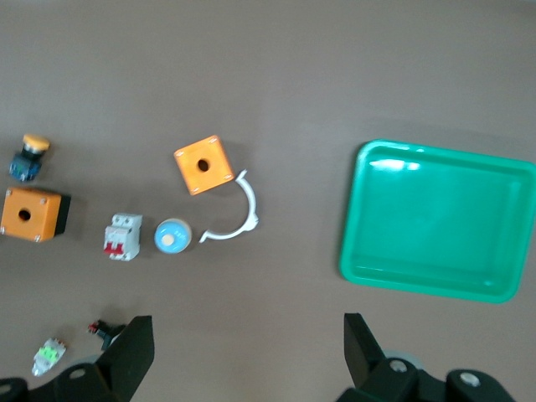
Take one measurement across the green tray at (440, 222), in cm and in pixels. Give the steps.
Physical size ~ 26.3 cm
Edges: (428, 293), (451, 150)
Size in pixels = sqrt((451 - 428)**2 + (293 - 150)**2) = 145 px
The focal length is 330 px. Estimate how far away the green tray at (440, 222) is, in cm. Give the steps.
Distance = focal length * physical size / size in pixels = 330 * 26.3 / 145 = 59.9 cm
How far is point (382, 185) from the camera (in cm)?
59.6
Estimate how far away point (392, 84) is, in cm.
57.6
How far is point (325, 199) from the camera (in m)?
0.599
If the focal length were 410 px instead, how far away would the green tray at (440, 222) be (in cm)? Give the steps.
Distance = focal length * physical size / size in pixels = 410 * 26.3 / 145 = 74.4 cm
